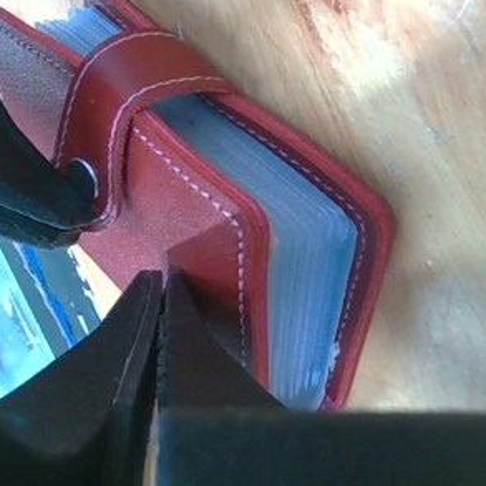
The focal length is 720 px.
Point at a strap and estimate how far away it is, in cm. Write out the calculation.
Pixel: (146, 68)
Edges: (73, 166), (186, 45)
Span in the image = sqrt((186 - 73)^2 + (166 - 45)^2) = 166 px
Actual span: about 3.4 cm
Distance from the camera = focal length * actual span / span in the image = 720 * 3.4 / 166 = 14.7 cm
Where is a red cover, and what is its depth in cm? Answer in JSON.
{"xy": [179, 221], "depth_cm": 12.8}
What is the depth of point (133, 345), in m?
0.10
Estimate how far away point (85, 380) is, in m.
0.09
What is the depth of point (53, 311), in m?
0.36
